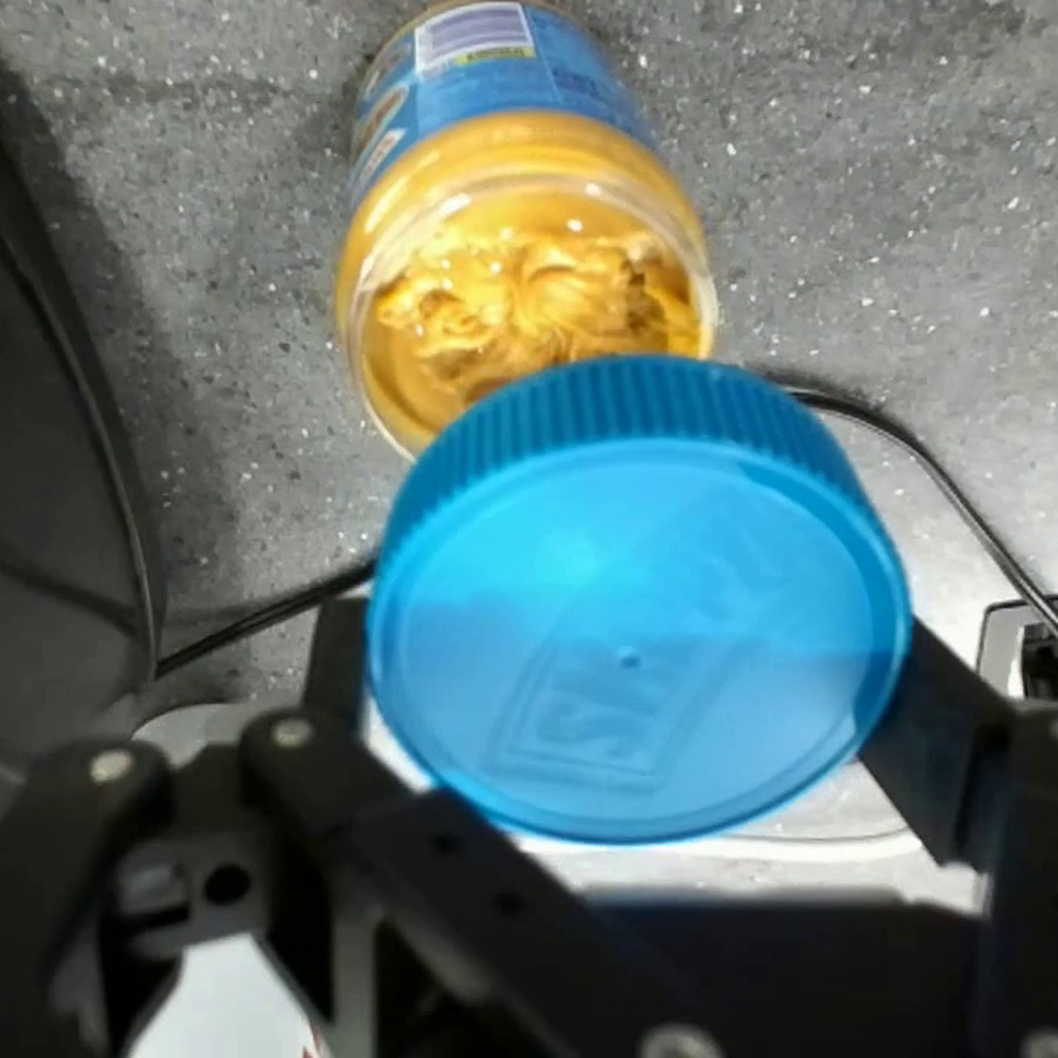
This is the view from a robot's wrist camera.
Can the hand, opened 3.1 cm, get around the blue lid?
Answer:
no
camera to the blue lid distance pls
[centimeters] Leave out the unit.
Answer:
14.1
